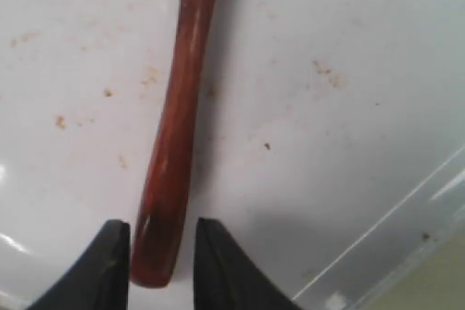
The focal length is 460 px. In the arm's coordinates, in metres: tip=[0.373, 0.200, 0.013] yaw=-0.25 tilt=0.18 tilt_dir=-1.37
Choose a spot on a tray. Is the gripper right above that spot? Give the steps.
Tray: pixel (12, 40)
Going straight down, the gripper lands at: (161, 217)
Error right in the picture: about -0.038 m
Error up in the picture: about 0.048 m
Picture right, in the arm's axes = (cos(yaw), sin(yaw)) = (cos(-0.25), sin(-0.25)) = (0.969, -0.247)
Picture up, in the arm's axes = (-sin(yaw), cos(yaw)) = (0.247, 0.969)
Move = error right * picture right + error up * picture up = -0.038 * (0.969, -0.247) + 0.048 * (0.247, 0.969) = (-0.025, 0.056) m
New position = tip + move = (0.373, 0.200) + (-0.025, 0.056) = (0.348, 0.256) m
Length of the move = sqrt((-0.025)^2 + 0.056^2) = 0.061 m
Lined up (within 0.02 m)? 0.061 >= 0.02, so no
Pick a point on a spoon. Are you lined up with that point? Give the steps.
Spoon: pixel (187, 66)
Going straight down, the gripper lands at: (161, 217)
Error right in the picture: about 0.007 m
Error up in the picture: about 0.043 m
Picture right, in the arm's axes = (cos(yaw), sin(yaw)) = (cos(-0.25), sin(-0.25)) = (0.969, -0.247)
Picture up, in the arm's axes = (-sin(yaw), cos(yaw)) = (0.247, 0.969)
Move = error right * picture right + error up * picture up = 0.007 * (0.969, -0.247) + 0.043 * (0.247, 0.969) = (0.017, 0.040) m
New position = tip + move = (0.373, 0.200) + (0.017, 0.040) = (0.390, 0.240) m
Length of the move = sqrt(0.017^2 + 0.040^2) = 0.043 m
Lined up (within 0.02 m)? 0.043 >= 0.02, so no
